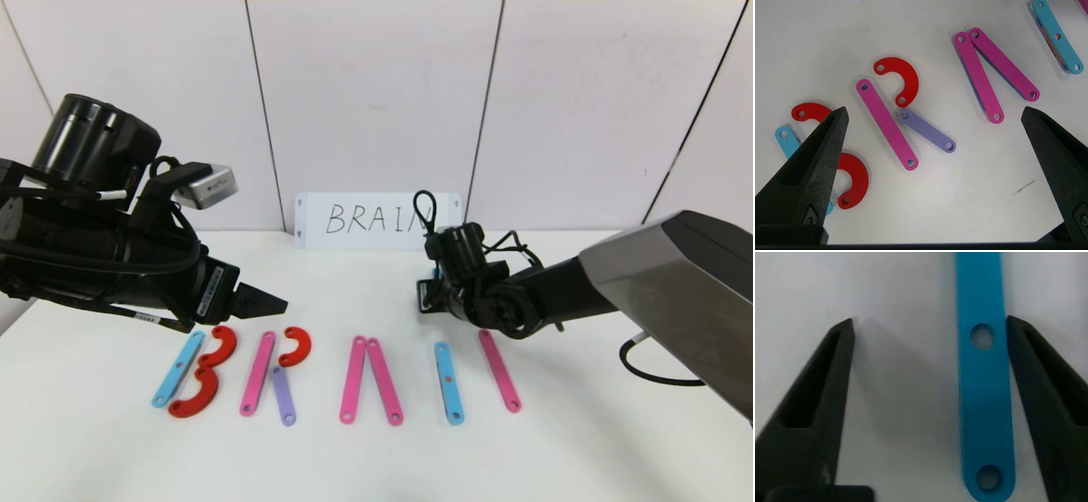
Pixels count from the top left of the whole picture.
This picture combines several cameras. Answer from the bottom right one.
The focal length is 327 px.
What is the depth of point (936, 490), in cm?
11.9
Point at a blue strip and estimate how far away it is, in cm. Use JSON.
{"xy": [984, 378], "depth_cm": 11.8}
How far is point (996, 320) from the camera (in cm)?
12.2
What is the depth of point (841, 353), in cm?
11.4
